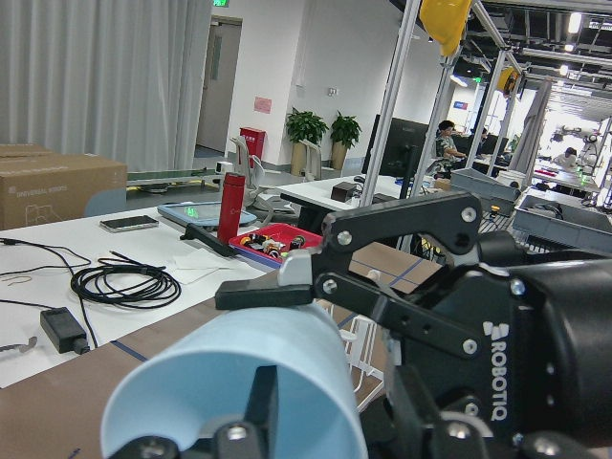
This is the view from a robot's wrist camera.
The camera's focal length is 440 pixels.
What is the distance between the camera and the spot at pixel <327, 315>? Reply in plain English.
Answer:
Measured from the camera, the spot at pixel <327, 315> is 20 centimetres away.
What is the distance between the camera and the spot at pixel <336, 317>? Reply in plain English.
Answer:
Measured from the camera, the spot at pixel <336, 317> is 90 centimetres away.
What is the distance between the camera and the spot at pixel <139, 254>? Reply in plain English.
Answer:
Measured from the camera, the spot at pixel <139, 254> is 119 centimetres away.
